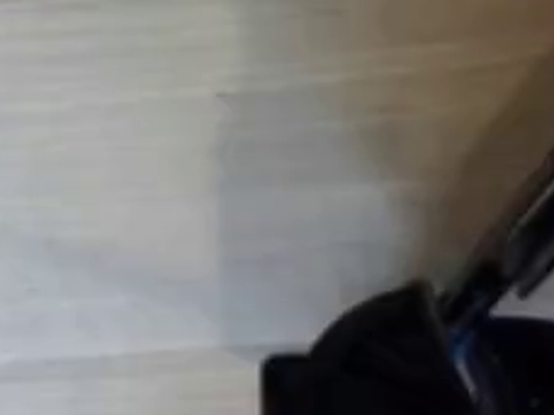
The z-distance from the camera to the surface at column 450, row 13 is 18.2 centimetres.
The distance of the surface at column 353, row 205 from the surface at column 304, row 316 is about 3.3 centimetres.
The surface at column 304, row 316 appears at a camera distance of 21.7 centimetres.
The surface at column 351, row 226 is at a depth of 20.5 centimetres.
The distance between the lens and the surface at column 353, row 205 is 20.2 centimetres.
Seen from the camera, the surface at column 475, row 103 lies at a depth of 19.1 centimetres.
Seen from the camera, the surface at column 1, row 47 lies at a depth of 18.3 centimetres.
Seen from the camera, the surface at column 492, row 100 lies at a depth of 19.1 centimetres.
